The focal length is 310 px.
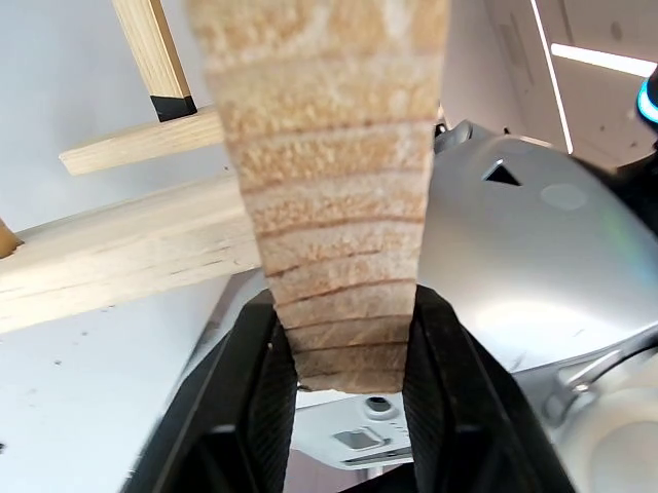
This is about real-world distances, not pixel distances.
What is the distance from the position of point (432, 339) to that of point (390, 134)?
0.133 ft

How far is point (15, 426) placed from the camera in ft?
0.59

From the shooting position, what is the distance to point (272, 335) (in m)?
0.07

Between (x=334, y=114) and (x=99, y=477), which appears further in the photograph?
(x=99, y=477)

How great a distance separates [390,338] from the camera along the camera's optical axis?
2.92 inches

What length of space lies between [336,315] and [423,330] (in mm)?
19

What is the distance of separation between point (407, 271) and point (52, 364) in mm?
259

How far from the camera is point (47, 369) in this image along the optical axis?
205 millimetres

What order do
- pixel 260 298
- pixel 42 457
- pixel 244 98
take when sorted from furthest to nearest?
1. pixel 42 457
2. pixel 260 298
3. pixel 244 98

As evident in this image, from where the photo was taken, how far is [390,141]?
2.17 inches

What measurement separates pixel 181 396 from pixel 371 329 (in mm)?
41

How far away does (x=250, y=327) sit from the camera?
6.8 centimetres

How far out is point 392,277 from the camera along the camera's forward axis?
0.216 feet

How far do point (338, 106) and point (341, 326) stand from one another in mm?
45

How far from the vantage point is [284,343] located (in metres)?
0.07

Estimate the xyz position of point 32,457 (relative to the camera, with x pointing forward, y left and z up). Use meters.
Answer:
(0.180, 0.181, -0.112)

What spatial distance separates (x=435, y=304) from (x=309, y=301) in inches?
1.16

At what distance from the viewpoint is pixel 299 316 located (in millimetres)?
70

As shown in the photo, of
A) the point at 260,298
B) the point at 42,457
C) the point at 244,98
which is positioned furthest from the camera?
the point at 42,457

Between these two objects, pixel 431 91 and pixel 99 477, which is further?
pixel 99 477

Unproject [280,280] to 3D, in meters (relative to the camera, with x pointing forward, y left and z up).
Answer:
(0.066, 0.012, -0.003)

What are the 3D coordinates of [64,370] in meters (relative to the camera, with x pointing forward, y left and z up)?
(0.213, 0.188, -0.070)

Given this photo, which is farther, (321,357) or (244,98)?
(321,357)
